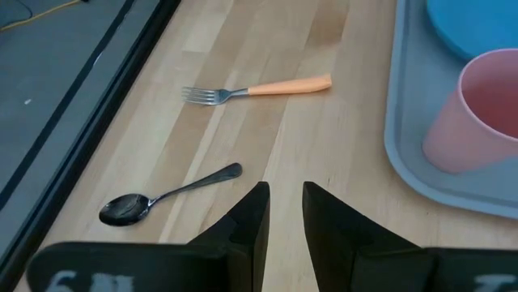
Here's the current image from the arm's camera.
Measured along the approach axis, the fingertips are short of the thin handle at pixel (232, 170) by 19.8 centimeters.
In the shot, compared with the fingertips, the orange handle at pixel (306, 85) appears higher.
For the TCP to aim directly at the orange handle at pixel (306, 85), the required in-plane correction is 4.9 centimeters to the right and 1.6 centimeters up.
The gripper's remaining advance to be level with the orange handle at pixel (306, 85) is 25.9 centimeters.
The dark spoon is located 26.2 centimeters from the end effector's fingertips.
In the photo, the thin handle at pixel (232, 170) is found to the left of the gripper.
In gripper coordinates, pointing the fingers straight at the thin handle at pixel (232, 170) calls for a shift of 4.6 centimeters to the left and 8.0 centimeters down.
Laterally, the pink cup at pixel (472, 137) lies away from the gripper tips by 15.7 centimeters to the right.
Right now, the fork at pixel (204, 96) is 29.8 centimeters from the gripper tips.
